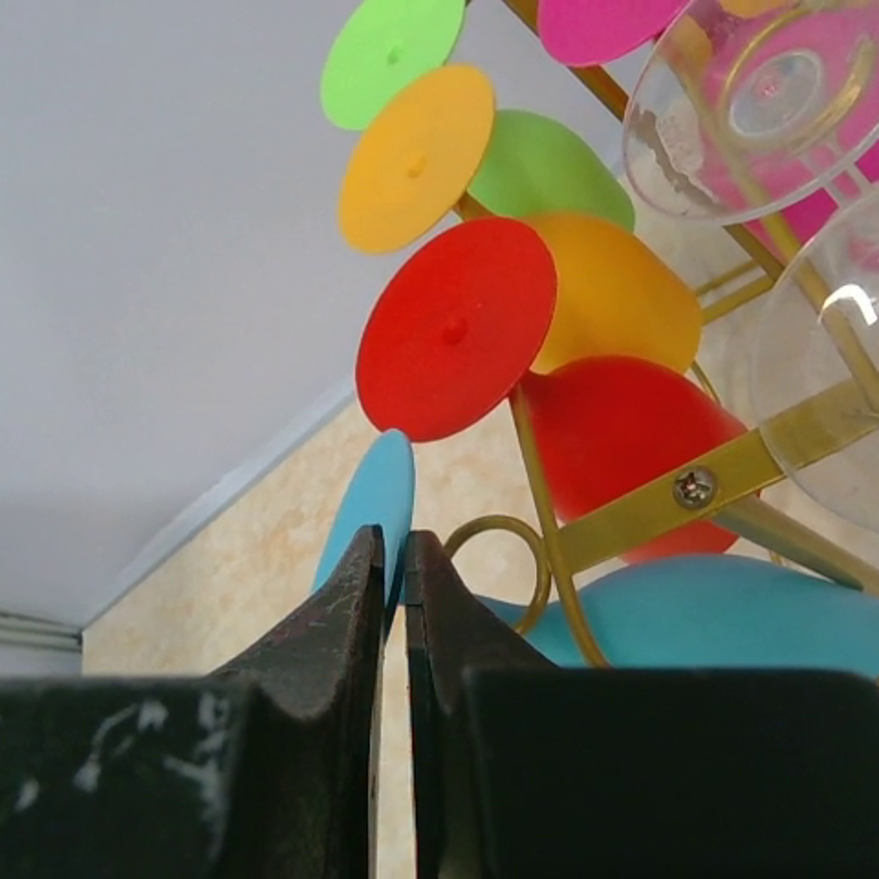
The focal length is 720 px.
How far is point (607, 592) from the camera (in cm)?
18.3
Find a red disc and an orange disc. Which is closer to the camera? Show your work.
Red disc: at (458, 325), depth ≈ 20.5 cm
Orange disc: at (416, 156), depth ≈ 24.5 cm
Comparison: 20.5 < 24.5
Closer: red disc
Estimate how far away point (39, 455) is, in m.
0.782
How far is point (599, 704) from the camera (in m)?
0.033
